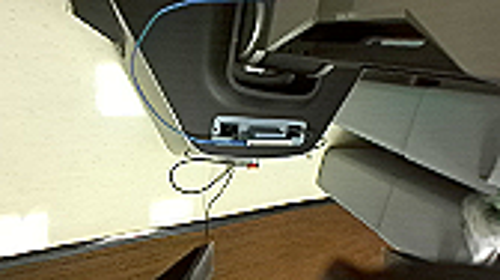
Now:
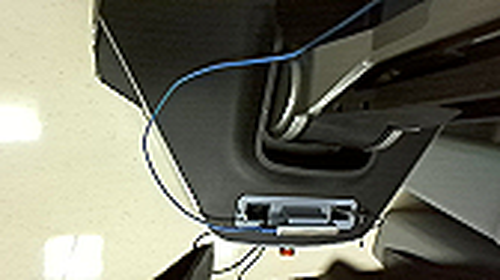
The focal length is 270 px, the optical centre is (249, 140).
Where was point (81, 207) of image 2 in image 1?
[51, 149]
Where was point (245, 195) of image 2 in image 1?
[220, 114]
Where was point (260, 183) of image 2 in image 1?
[231, 104]
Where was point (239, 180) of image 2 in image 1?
[214, 101]
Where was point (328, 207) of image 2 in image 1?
[284, 126]
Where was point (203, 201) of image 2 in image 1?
[184, 119]
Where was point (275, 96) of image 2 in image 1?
[242, 26]
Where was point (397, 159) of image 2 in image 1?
[336, 87]
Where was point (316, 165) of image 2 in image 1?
[275, 89]
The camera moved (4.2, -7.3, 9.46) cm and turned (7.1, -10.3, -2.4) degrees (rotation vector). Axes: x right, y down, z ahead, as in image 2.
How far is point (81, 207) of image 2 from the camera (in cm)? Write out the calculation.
Match in image 1: (51, 149)
Lens distortion: small
Corrected for the turn = (51, 149) rotated by (-7.1, 10.3, 2.4) degrees = (115, 174)
Disparity in x = 115 - 81 = 34 px
Pixels from centre = 115 - 249 = -134 px
Depth = (focal length × move right - pixels from centre × move ahead) / disparity = (270 × 4.2 - (-134) × 9.46) / 34 = (1134 - (-1267.64)) / 34 = 2401.64 / 34 = 70.6 cm
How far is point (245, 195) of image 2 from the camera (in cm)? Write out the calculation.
Match in image 1: (220, 114)
Lens distortion: small
Corrected for the turn = (220, 114) rotated by (-7.1, 10.3, 2.4) degrees = (269, 147)
Disparity in y = 147 - 195 = -48 px
Pixels from centre = 147 - 140 = 7 px
Depth = (focal length × move down - pixels from centre × move ahead) / disparity = (270 × (-7.3) - 7 × 9.46) / (-48) = (-1971 - 66.22) / (-48) = -2037.22 / (-48) = 42.4 cm
